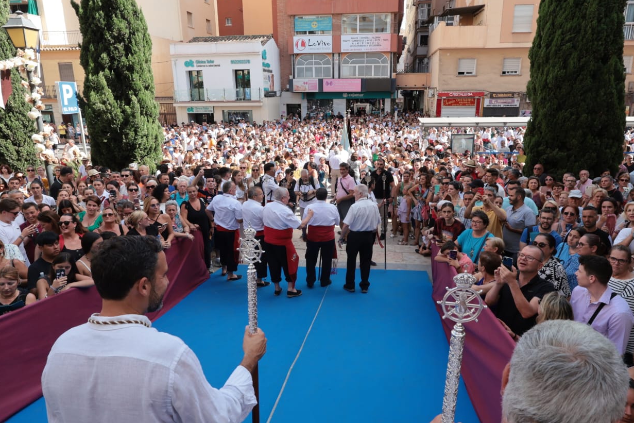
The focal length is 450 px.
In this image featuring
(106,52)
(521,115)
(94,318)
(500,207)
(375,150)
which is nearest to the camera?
(94,318)

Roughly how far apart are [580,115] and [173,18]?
30.3 metres

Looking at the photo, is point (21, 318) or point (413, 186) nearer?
point (21, 318)

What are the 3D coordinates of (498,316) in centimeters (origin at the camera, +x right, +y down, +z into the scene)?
(170, 98, 419)

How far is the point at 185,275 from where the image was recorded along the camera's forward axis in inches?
275

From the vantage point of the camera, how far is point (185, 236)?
22.2ft

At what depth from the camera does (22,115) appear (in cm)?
1399

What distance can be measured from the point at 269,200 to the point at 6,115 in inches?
374

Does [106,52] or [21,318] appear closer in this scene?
[21,318]

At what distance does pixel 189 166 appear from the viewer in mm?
15087

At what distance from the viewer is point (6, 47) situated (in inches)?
536

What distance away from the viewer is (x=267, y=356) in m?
5.11

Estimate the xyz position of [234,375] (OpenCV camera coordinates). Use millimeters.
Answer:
(-379, 757, 2105)

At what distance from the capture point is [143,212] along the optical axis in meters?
6.57

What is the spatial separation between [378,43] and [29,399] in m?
29.7

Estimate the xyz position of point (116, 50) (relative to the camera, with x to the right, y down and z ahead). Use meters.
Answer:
(-5.67, -4.57, 12.84)

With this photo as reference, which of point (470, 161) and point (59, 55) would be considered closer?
point (470, 161)

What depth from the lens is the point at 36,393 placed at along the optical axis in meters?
4.47

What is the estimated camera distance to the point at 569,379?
1.08 metres

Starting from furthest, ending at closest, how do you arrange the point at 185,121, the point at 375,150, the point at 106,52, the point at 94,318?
the point at 185,121
the point at 375,150
the point at 106,52
the point at 94,318

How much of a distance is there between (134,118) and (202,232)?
709 centimetres

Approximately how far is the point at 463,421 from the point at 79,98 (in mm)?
14050

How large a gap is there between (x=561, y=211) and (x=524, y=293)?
131 inches
